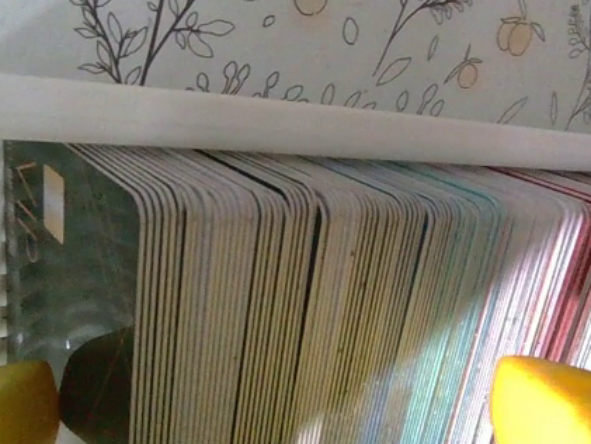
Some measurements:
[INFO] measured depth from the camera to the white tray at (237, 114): 7.9 centimetres.
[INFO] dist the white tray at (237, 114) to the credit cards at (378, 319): 3.8 centimetres.
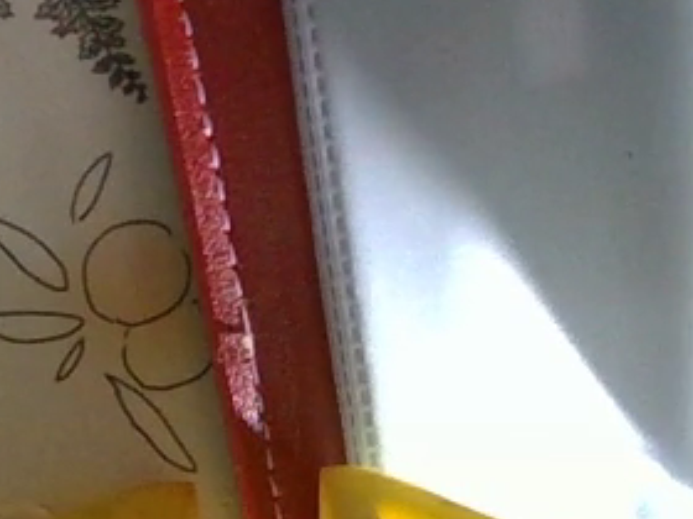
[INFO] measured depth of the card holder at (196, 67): 8.4 centimetres.
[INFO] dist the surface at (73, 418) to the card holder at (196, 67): 3.5 centimetres.
